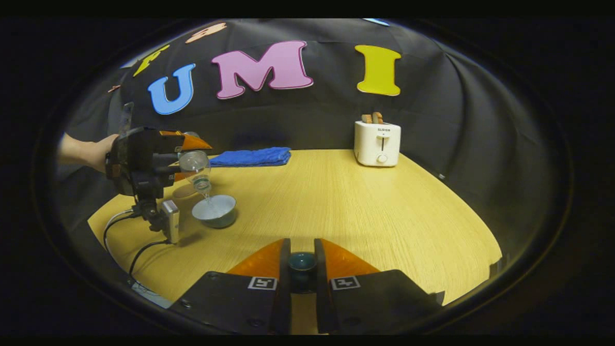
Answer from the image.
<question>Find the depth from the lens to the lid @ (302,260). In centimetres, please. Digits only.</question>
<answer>10.4</answer>
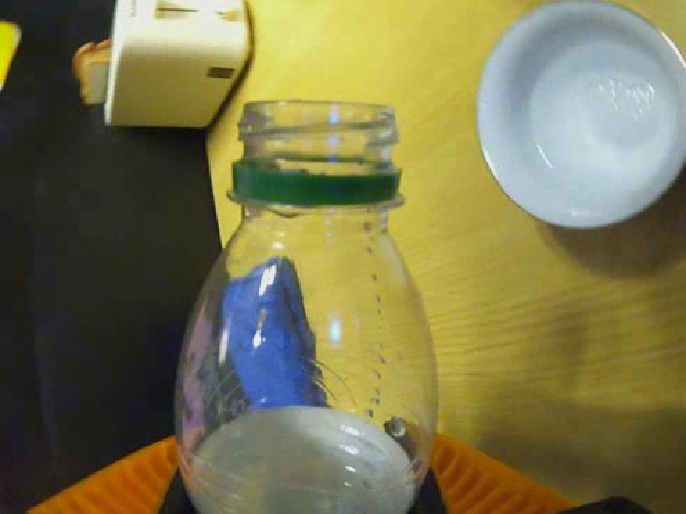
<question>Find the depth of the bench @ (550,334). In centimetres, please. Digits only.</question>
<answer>20.0</answer>
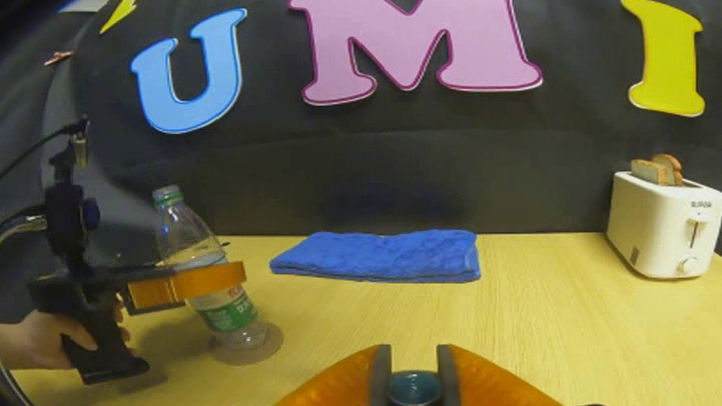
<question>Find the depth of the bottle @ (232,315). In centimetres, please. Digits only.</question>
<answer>29.0</answer>
